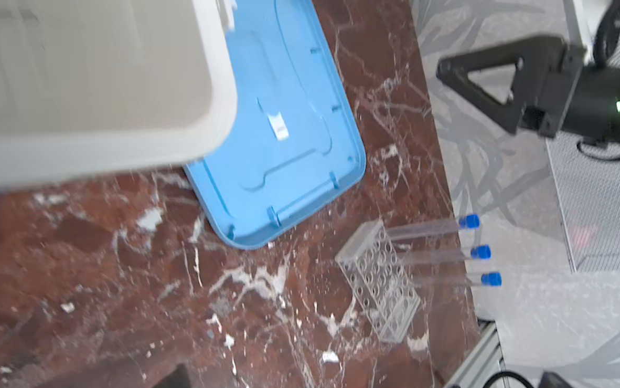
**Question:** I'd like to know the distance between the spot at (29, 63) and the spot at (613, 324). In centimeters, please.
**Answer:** Around 86.0 centimeters, point to point.

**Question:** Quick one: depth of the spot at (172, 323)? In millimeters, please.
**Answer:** The camera is 315 millimeters from the spot at (172, 323).

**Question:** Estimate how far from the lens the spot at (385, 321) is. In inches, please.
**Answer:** It's roughly 19.3 inches from the lens.

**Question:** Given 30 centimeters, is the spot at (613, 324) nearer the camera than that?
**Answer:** no

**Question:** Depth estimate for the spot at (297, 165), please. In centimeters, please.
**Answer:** It's roughly 42.7 centimeters from the lens.

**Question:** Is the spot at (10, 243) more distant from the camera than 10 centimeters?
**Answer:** yes

